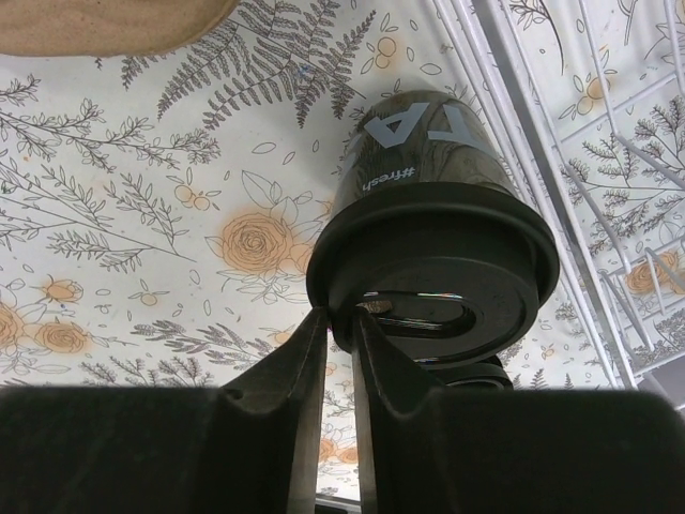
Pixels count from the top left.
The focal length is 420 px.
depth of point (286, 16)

About 18.2 cm

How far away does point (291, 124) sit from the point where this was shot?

About 20.9 cm

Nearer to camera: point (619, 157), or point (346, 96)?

Point (346, 96)

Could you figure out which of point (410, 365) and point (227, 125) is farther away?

Point (227, 125)

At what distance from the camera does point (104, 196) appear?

About 21.6 cm

